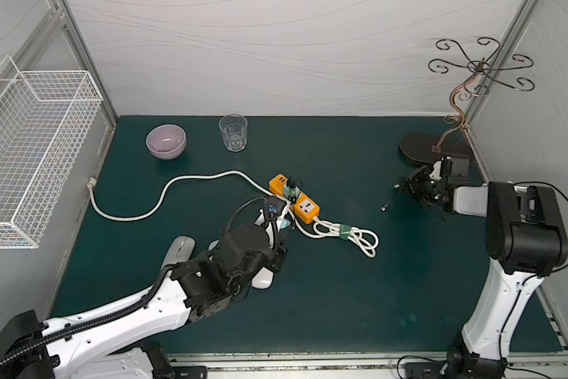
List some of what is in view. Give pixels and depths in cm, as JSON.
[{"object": "short black usb cable", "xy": [385, 208], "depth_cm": 101.8}, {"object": "pink bowl", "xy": [166, 141], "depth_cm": 113.0}, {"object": "clear glass cup", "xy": [233, 127], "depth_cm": 115.9}, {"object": "brown metal jewelry stand", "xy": [442, 151], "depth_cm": 113.9}]
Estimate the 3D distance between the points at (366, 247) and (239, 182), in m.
0.395
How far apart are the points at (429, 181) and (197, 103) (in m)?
0.743
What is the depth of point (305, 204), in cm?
99.3
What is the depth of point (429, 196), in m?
0.928
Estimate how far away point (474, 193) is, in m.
0.714
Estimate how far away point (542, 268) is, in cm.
55.8
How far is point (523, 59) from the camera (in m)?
0.920
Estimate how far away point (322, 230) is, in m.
0.970
